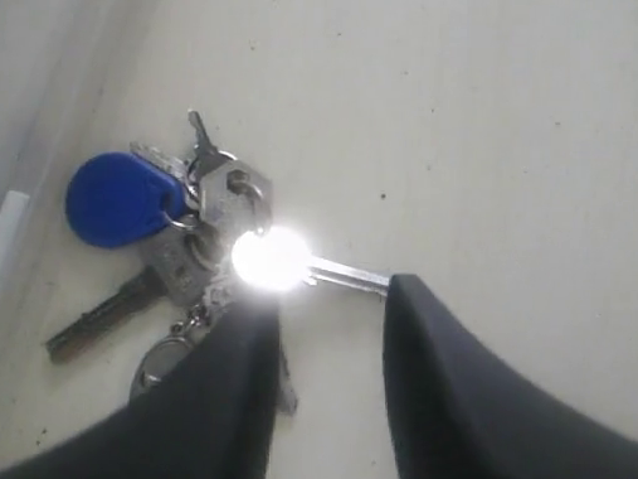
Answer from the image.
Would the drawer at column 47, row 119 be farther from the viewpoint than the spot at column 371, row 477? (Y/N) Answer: Y
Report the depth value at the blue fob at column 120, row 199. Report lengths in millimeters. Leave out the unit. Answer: 201
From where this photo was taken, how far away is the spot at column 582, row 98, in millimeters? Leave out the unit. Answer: 196
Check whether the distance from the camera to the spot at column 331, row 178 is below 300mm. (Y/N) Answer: Y
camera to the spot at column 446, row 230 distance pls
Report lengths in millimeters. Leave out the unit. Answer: 194
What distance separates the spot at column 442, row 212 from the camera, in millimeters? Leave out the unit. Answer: 195
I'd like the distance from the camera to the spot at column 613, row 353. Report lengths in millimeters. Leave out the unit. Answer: 182
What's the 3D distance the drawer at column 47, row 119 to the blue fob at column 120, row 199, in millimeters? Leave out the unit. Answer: 46
